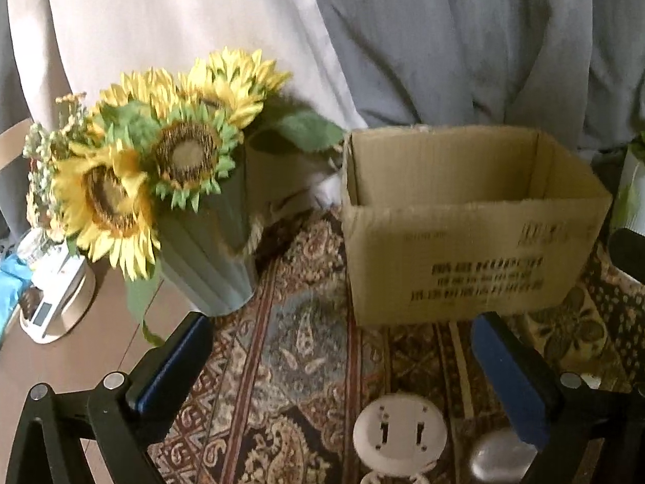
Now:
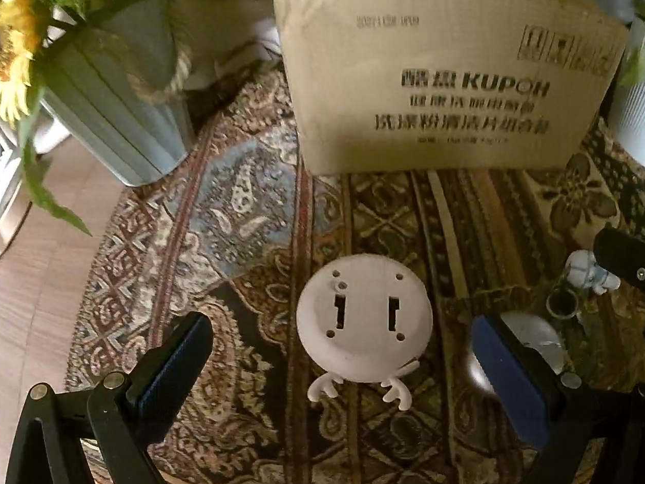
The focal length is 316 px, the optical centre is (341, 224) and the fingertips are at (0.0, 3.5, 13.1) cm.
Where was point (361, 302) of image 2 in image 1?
[398, 426]
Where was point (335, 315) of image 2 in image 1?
[381, 435]
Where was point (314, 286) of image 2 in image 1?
[366, 416]
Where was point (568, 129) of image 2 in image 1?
[560, 281]
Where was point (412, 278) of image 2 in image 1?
[433, 409]
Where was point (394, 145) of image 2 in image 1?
[424, 309]
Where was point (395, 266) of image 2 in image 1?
[422, 402]
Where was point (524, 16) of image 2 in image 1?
[523, 218]
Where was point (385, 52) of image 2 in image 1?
[421, 255]
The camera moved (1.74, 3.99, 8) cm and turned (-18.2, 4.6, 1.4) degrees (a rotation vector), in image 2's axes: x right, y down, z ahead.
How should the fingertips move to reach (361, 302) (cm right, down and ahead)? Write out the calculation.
Same point in image 1: (398, 426)
Lens distortion: too large to triangulate
Depth by eye ≈ 15.0 cm
Right of the camera = (x - centre x) · depth / focal length = (361 - 341) · 15.0 / 316 = 0.9 cm
Down from the camera = (y - centre y) · depth / focal length = (302 - 224) · 15.0 / 316 = 3.7 cm
From the fingertips = (right, down, depth) - fingertips = (0.9, 3.7, 15.0) - (0.0, 3.5, 13.1) = (0.9, 0.2, 1.9) cm
Is that point where the fingertips would close? no
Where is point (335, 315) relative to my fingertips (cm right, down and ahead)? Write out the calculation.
Same point in image 1: (381, 435)
Lens distortion: too large to triangulate
Depth by eye ≈ 14.7 cm
Right of the camera = (x - centre x) · depth / focal length = (335 - 341) · 14.7 / 316 = -0.3 cm
Down from the camera = (y - centre y) · depth / focal length = (315 - 224) · 14.7 / 316 = 4.2 cm
From the fingertips = (right, down, depth) - fingertips = (-0.3, 4.2, 14.7) - (0.0, 3.5, 13.1) = (-0.3, 0.7, 1.6) cm
Is that point where the fingertips would close? maybe
